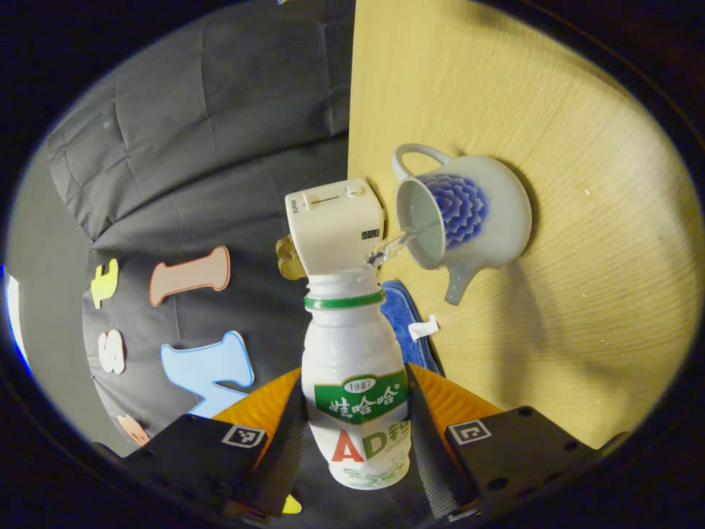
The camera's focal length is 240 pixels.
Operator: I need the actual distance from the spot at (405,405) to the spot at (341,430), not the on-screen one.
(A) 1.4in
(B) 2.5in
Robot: A
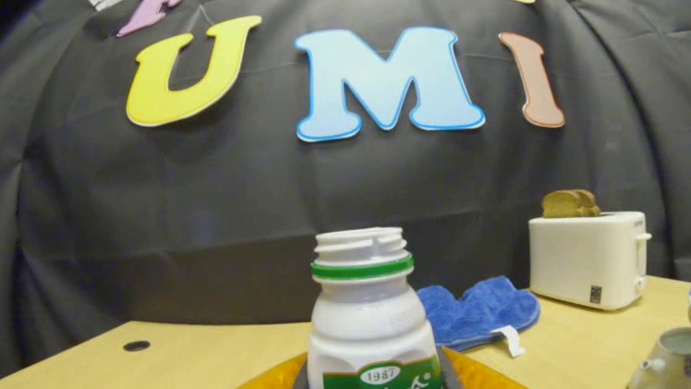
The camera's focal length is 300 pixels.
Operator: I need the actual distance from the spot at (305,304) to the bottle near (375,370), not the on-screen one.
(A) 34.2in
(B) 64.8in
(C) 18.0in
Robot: C
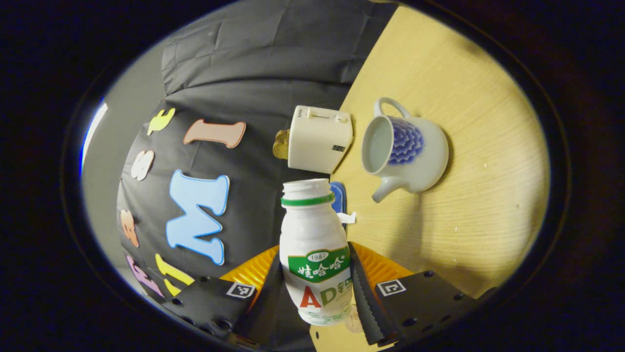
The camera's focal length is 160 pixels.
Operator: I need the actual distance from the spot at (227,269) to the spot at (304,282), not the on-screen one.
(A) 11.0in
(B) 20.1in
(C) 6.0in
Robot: B
